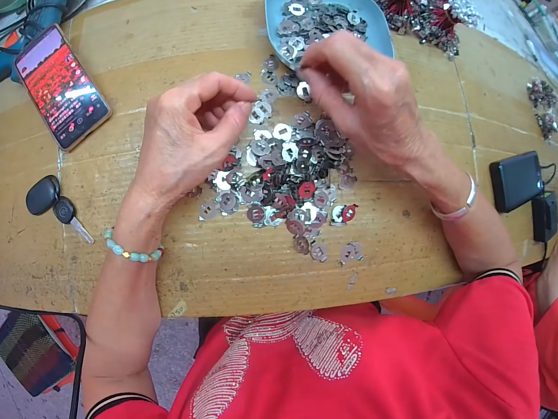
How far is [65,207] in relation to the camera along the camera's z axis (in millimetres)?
236

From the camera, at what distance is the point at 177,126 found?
0.596 ft

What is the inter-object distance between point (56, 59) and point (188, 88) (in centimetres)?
19.8

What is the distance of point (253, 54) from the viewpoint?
26.9cm

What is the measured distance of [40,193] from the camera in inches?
9.14

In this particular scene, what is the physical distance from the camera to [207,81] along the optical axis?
192 mm

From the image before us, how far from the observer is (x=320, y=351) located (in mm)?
233

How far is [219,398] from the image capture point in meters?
0.19

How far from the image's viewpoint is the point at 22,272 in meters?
0.23

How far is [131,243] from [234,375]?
154mm

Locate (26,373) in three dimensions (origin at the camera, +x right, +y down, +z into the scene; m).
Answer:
(-0.721, 0.477, 0.449)

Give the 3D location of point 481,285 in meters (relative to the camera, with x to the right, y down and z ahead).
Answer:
(0.225, 0.072, 0.234)

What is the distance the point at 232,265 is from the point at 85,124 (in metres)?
0.22

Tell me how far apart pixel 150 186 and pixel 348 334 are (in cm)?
21.2

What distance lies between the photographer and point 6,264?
230 millimetres

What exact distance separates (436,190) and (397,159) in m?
0.05

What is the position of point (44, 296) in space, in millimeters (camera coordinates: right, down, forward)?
(-287, 104, 241)

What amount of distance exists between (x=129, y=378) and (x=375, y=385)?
0.813ft
